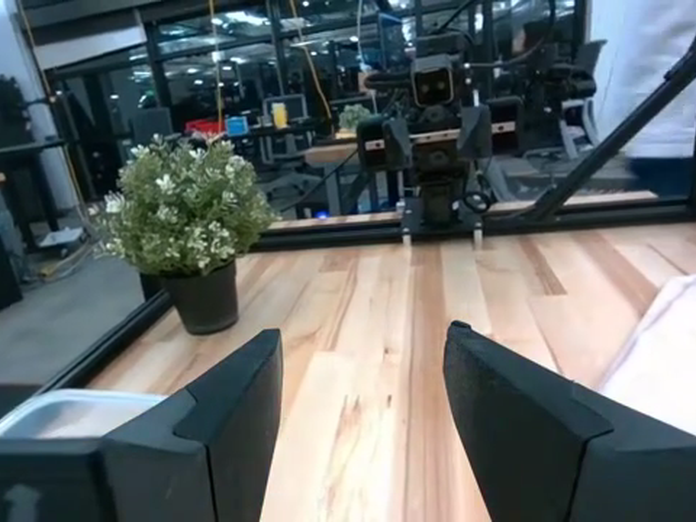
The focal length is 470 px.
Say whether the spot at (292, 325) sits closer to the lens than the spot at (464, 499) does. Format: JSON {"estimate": false}
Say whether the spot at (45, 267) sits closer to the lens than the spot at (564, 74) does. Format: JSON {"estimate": false}
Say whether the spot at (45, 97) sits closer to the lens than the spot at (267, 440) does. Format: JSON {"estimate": false}
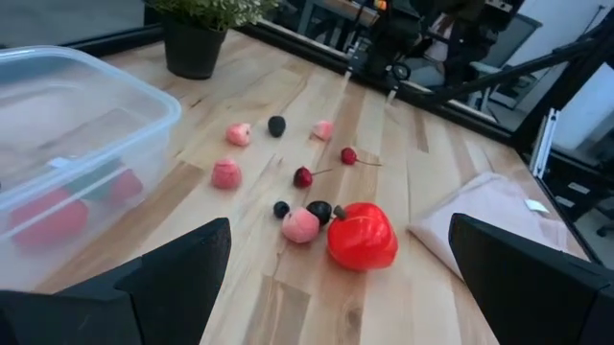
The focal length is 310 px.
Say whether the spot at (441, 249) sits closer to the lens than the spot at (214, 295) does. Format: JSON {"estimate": false}
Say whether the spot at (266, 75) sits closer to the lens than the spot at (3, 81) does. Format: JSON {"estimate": false}
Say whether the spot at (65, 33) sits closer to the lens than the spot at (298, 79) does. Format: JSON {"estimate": false}
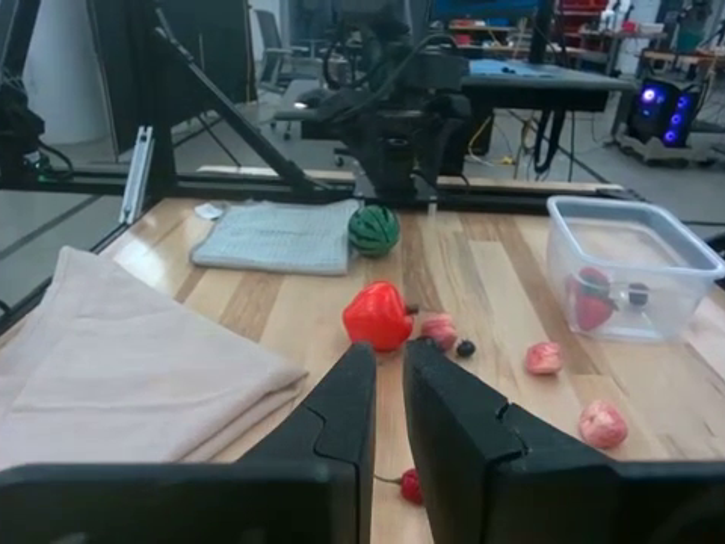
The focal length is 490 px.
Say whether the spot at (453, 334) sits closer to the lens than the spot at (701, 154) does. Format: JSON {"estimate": true}
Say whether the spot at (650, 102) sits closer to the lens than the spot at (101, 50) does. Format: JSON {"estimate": false}
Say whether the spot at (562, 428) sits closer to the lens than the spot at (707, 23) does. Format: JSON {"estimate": true}
